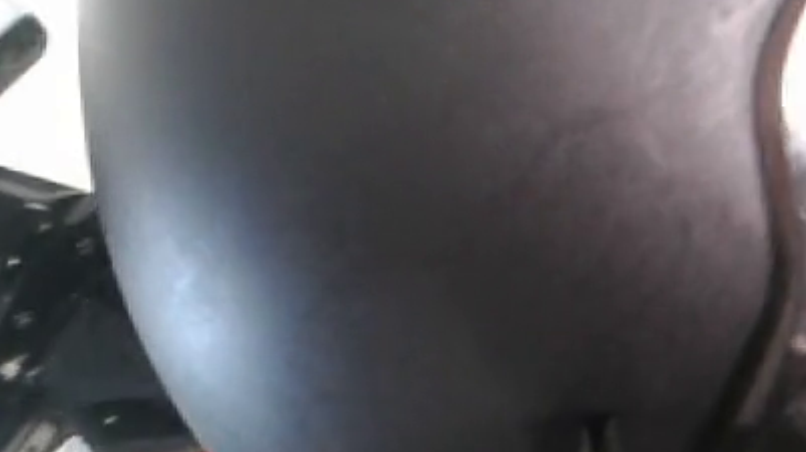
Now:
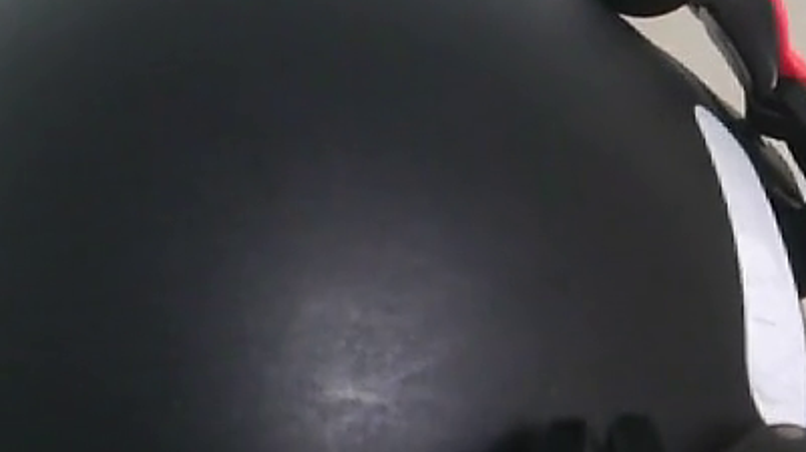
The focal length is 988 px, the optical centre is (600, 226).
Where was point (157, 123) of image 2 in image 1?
out of view
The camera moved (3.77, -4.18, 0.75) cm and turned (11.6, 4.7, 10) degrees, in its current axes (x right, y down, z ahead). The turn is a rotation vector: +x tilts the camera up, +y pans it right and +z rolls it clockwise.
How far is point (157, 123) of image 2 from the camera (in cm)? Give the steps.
Match in image 1: out of view, so can't triangulate
Depth: about 10.8 cm
